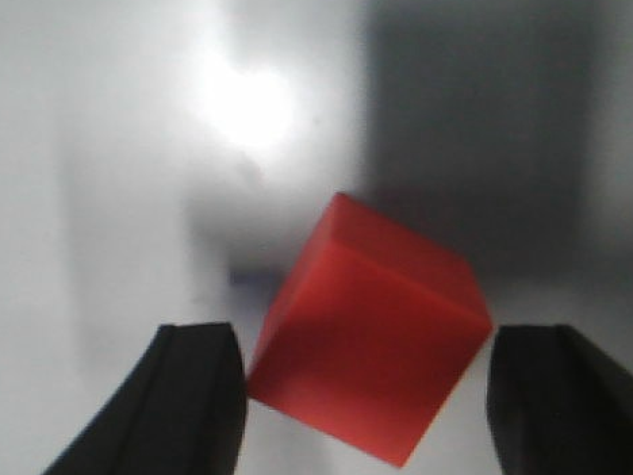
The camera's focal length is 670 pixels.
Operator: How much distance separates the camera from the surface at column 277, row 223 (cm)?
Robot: 15.7 cm
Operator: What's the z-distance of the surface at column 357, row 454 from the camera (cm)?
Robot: 17.2 cm
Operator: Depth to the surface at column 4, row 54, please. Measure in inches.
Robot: 5.9 in
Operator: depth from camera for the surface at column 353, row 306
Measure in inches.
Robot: 4.6 in
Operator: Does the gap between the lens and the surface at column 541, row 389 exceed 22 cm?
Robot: no
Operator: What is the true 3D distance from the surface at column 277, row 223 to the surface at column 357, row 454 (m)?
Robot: 0.062 m
